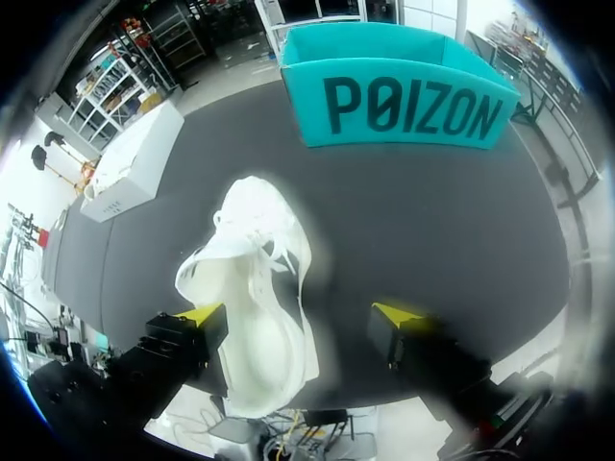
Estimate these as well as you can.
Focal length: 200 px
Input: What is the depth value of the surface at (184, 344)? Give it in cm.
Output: About 6.0 centimetres
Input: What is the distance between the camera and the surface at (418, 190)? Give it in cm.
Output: About 26.2 centimetres
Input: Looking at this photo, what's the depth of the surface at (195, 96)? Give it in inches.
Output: About 86.1 inches
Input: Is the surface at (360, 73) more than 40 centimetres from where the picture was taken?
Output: No
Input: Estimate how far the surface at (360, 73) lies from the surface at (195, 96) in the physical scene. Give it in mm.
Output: About 3155 millimetres
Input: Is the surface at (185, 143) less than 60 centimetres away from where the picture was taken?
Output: Yes
